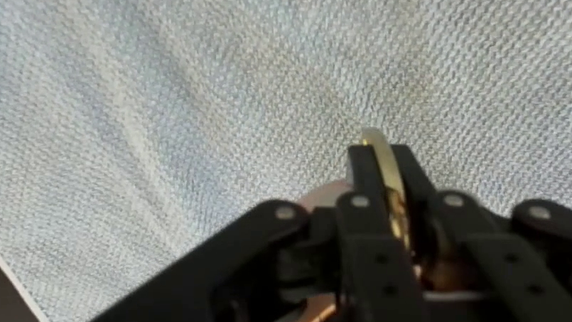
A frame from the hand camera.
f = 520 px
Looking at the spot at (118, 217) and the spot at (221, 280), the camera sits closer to the spot at (221, 280).
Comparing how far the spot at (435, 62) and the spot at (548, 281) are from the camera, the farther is the spot at (435, 62).
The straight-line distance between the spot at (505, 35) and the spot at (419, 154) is 7.6 centimetres.
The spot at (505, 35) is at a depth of 24.9 centimetres.
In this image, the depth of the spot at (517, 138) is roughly 28.4 centimetres.
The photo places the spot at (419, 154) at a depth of 28.6 centimetres.
